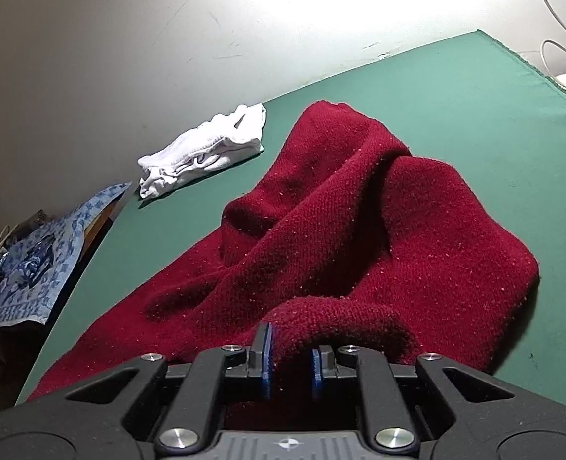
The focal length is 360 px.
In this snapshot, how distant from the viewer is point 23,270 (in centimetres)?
75.2

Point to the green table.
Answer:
[532,127]

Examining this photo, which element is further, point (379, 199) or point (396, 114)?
point (396, 114)

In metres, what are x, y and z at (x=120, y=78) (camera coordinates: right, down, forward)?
(-0.382, -0.360, 0.755)

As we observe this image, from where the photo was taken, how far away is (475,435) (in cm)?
5.2

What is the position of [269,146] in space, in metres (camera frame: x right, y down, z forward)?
(-0.022, -0.130, 0.563)

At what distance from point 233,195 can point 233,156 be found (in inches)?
4.16

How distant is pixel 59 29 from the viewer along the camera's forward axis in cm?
66.7

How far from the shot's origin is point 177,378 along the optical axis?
0.086 meters

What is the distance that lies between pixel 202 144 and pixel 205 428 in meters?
0.568

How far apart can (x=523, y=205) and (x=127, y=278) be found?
45.6 centimetres

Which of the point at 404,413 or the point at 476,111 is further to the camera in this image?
the point at 476,111

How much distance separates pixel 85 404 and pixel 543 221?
0.984ft

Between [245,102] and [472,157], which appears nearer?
[472,157]

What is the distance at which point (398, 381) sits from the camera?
0.084 m

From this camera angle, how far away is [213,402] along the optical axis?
2.73 inches

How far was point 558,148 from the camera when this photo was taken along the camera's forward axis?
0.279 metres

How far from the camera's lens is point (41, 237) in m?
0.897
